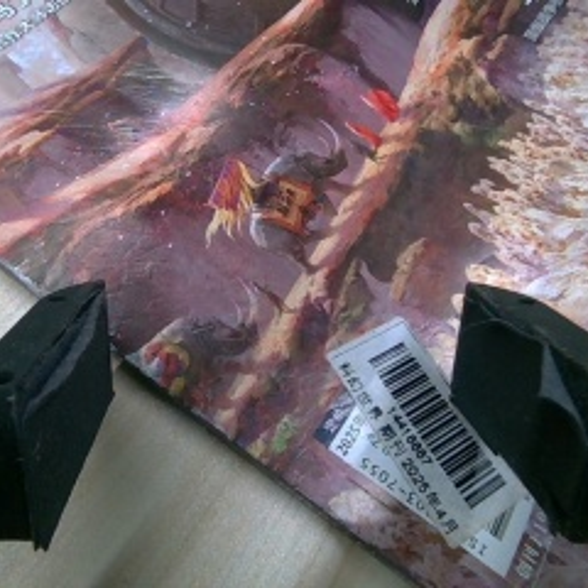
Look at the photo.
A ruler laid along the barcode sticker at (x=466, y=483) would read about 0.040 m.
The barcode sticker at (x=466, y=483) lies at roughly 0.097 m from the camera.
